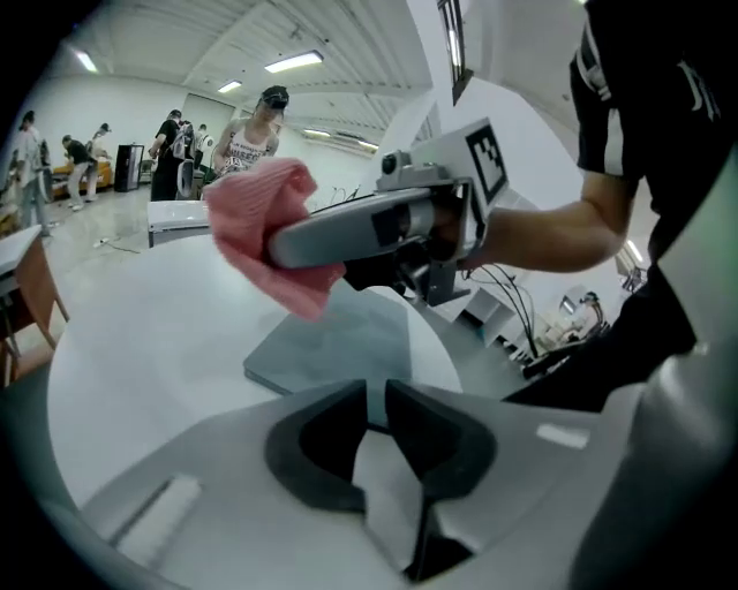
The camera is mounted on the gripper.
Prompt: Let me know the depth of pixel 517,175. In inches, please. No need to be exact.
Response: 68

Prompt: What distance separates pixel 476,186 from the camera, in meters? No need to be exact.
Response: 0.11

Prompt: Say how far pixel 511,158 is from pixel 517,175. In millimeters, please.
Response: 274

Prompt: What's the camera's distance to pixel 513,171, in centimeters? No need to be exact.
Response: 172

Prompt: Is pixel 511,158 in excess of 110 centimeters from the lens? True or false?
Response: True

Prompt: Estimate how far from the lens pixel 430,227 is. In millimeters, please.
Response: 124

